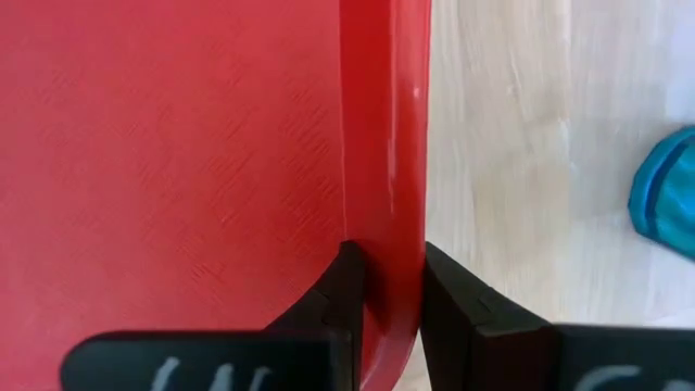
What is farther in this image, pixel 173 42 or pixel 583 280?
pixel 583 280

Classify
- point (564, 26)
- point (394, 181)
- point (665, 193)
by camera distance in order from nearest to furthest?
point (394, 181) < point (564, 26) < point (665, 193)

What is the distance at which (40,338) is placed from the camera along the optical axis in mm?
120

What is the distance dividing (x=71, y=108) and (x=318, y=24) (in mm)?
79

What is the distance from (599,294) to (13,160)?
0.857 feet

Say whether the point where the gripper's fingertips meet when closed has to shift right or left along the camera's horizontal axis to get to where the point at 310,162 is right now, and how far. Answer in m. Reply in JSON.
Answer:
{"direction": "left", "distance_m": 0.023}

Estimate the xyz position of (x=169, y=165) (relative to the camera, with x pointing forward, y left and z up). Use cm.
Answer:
(11.0, 5.7, 1.0)

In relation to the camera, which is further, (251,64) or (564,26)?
(564,26)

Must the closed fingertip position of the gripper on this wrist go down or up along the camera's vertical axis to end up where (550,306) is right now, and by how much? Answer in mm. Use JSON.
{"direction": "down", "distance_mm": 39}

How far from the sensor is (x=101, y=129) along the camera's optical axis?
10.6 cm

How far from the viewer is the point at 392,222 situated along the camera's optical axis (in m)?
0.080

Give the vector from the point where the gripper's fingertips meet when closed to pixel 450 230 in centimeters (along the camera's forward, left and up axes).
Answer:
(4.4, -3.3, 0.4)

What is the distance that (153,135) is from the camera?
0.108 metres

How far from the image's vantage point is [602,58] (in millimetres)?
148

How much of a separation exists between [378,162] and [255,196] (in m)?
0.051

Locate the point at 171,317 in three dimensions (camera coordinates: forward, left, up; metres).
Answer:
(0.123, 0.063, -0.043)

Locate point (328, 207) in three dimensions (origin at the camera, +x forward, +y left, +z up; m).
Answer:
(0.116, 0.007, -0.004)

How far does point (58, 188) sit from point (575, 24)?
7.77 inches

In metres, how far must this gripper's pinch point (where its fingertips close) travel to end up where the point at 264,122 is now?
0.056

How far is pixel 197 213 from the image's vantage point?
114mm

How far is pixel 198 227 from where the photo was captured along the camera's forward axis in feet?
0.377

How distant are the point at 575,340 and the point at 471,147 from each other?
118mm

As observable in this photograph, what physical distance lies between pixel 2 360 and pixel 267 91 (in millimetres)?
131

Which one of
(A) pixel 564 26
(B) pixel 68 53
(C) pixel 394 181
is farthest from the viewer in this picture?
(A) pixel 564 26

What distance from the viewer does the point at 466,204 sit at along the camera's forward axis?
15.1 centimetres

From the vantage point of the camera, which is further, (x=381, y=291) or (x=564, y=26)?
(x=564, y=26)

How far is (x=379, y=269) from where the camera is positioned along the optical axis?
0.084 metres
